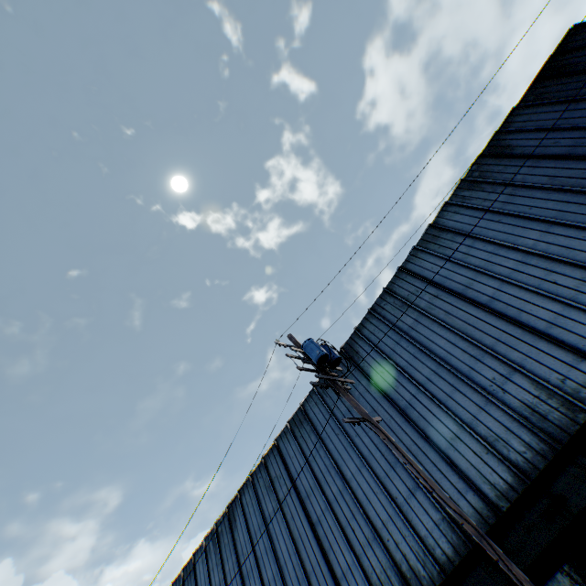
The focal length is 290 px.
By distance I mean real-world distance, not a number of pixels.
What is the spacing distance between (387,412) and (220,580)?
14.6 meters

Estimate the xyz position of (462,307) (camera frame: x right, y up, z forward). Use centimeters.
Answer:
(763, -64, 1316)

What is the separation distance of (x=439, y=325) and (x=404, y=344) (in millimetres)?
1886

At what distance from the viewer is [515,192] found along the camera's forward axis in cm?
1350

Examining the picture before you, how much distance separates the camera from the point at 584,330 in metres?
9.86

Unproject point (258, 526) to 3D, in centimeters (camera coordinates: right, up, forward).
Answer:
(-195, -1327, 1662)

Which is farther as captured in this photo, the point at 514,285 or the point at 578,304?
the point at 514,285

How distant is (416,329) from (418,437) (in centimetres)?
482

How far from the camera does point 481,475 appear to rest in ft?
33.9

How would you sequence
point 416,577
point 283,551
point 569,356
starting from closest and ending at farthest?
point 569,356 → point 416,577 → point 283,551

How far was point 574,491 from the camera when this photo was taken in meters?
8.72

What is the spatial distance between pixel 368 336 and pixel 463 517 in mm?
10340

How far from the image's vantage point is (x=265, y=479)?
17.7 metres

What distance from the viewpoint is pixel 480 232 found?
14.0m

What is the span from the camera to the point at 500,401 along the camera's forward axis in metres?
10.8

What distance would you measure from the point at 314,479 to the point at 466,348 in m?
9.92

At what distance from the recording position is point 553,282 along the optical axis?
36.2 ft

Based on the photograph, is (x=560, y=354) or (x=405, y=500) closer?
(x=560, y=354)

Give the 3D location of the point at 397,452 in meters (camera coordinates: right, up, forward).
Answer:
(2.67, -4.06, 7.45)

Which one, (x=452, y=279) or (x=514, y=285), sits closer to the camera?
(x=514, y=285)

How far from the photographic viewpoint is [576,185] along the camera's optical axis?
11.8 meters

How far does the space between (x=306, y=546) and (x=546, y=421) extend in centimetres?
1189

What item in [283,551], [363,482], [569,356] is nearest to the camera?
[569,356]
